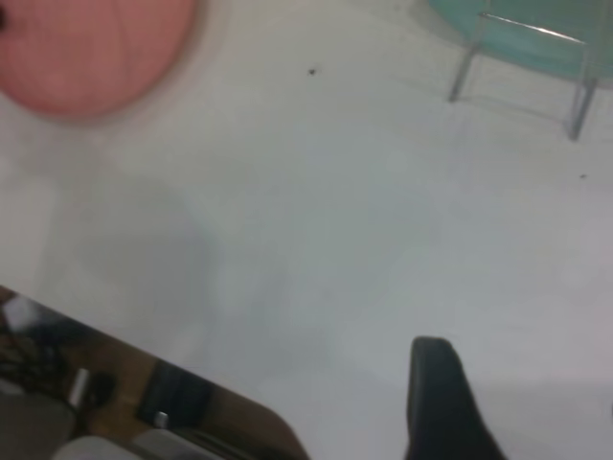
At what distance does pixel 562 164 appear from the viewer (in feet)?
1.288

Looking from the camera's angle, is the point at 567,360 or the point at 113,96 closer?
the point at 567,360

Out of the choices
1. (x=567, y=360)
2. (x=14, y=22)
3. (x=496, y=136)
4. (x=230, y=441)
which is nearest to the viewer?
(x=567, y=360)

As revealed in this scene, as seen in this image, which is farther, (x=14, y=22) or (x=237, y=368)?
(x=14, y=22)

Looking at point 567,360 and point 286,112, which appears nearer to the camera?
point 567,360

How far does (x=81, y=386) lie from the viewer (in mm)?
1293

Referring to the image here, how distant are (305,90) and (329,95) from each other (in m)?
0.020

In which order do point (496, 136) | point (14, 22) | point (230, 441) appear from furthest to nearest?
point (230, 441), point (14, 22), point (496, 136)

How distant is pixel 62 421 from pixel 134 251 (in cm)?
94.4

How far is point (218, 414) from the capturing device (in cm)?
129.3

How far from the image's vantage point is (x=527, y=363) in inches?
14.46

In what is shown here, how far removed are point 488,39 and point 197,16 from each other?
0.237 meters

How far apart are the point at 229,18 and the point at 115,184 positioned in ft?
0.547

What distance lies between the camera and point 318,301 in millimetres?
410

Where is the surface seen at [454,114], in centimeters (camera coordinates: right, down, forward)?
(11.0, -8.6, 42.0)

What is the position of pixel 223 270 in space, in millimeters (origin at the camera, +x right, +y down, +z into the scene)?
(-58, 27, 434)

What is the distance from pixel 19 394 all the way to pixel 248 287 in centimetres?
106.1

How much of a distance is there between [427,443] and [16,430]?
1.290 meters

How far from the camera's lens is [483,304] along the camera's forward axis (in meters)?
0.383

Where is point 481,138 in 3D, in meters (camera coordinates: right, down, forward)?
(0.126, -0.068, 0.411)

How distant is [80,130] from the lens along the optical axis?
49.7cm

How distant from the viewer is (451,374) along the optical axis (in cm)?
10.6

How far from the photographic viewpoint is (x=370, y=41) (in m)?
0.451
